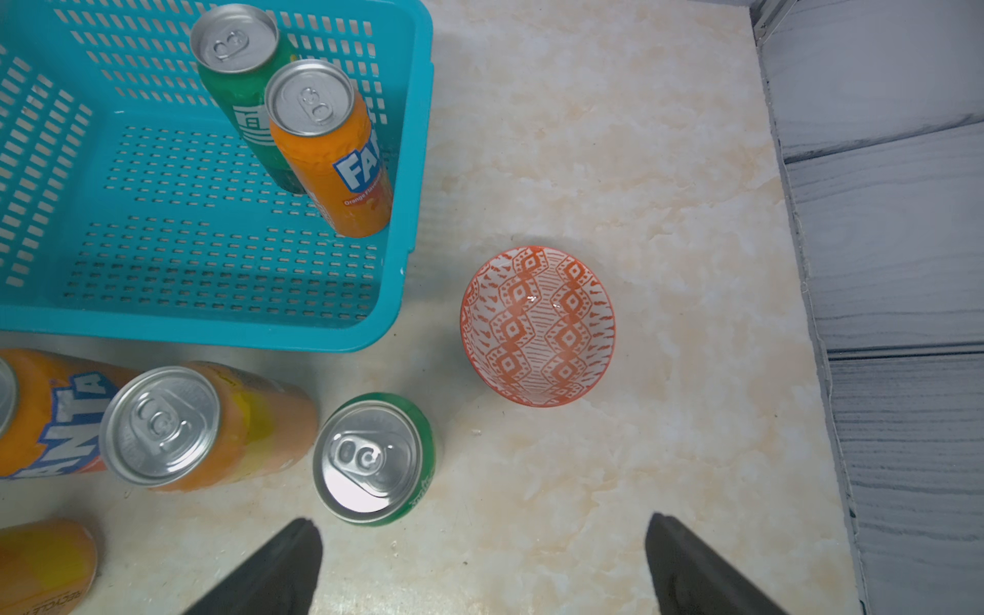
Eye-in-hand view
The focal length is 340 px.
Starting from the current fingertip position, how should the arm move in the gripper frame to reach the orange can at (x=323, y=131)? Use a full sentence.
Relative to the gripper's fingertips, the orange can at (x=323, y=131) is positioned 0.100 metres left, 0.094 metres up and 0.171 metres forward.
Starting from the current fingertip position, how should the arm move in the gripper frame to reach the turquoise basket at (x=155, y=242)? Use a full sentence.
Relative to the gripper's fingertips, the turquoise basket is positioned 0.293 metres left, 0.015 metres up and 0.237 metres forward.
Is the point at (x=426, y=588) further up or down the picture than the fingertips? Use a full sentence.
In the picture, the point at (x=426, y=588) appears further down.
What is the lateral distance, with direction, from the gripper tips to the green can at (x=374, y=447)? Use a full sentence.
The arm's lateral step to align the jaws with the green can at (x=374, y=447) is 0.057 metres left.
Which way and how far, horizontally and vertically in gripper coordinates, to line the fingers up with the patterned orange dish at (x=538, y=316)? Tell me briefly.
You'd move 0.044 metres right and 0.039 metres down.
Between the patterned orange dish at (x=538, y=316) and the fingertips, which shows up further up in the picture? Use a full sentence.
The patterned orange dish at (x=538, y=316) is further up in the picture.
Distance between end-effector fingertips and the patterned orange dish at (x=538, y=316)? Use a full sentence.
The patterned orange dish is located 0.216 metres from the end effector's fingertips.
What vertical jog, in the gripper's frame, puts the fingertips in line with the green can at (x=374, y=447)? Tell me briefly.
It's 0.040 metres down.
